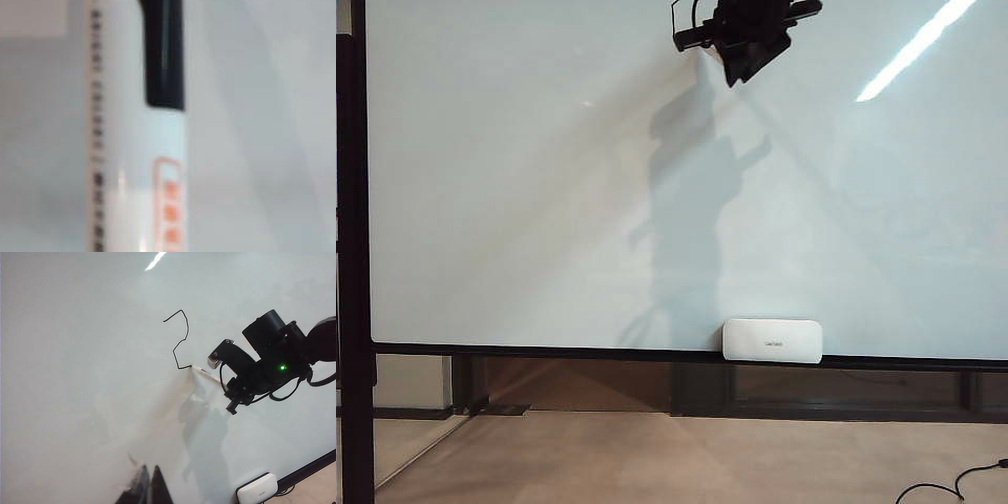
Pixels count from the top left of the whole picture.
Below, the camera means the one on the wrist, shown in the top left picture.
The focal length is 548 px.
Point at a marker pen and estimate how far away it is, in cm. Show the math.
Position in the image: (133, 199)
Endpoints: (91, 185), (186, 185)
Span in pixels = 186 - 91 = 95 px
Real span ≈ 1.5 cm
Depth = focal length * real span / span in pixels = 548 * 1.5 / 95 = 8.7 cm
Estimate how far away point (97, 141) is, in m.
0.086
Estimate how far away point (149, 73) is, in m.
0.087
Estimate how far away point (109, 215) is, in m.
0.085
